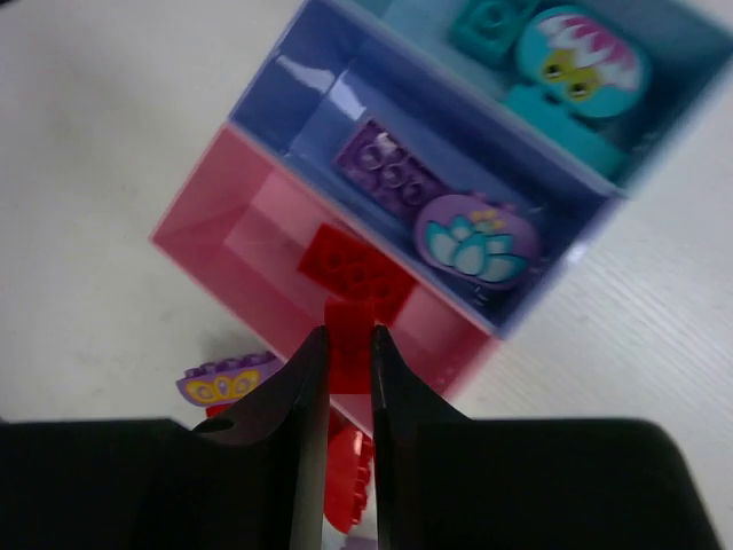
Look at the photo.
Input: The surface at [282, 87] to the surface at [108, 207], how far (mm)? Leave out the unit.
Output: 171
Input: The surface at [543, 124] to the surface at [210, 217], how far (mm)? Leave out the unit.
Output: 186
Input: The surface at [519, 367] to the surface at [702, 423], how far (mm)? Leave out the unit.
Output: 99
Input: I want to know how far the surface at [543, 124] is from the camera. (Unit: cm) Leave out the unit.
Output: 22.1
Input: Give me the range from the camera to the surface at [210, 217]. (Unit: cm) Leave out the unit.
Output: 26.0
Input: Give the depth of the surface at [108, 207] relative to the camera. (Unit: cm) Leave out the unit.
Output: 31.9
